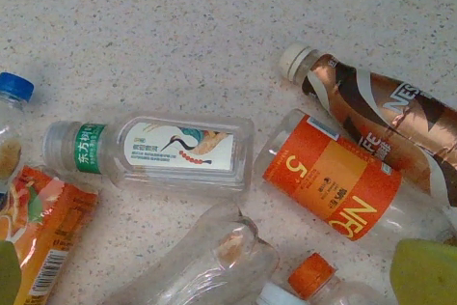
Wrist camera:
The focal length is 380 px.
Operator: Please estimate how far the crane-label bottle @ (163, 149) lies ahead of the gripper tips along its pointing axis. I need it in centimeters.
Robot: 15.9
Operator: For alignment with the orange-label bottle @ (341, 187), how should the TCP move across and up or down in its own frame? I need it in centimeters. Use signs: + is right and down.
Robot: 9.1, 7.5
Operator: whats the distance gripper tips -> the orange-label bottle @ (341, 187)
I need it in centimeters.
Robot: 17.6
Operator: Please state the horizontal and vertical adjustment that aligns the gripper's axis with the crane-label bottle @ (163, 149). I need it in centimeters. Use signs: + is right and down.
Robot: -2.6, 6.3
